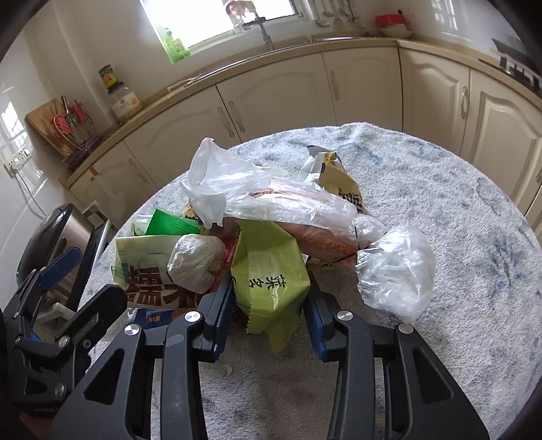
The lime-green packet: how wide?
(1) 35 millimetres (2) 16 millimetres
1

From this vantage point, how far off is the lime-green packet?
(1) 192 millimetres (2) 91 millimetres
2

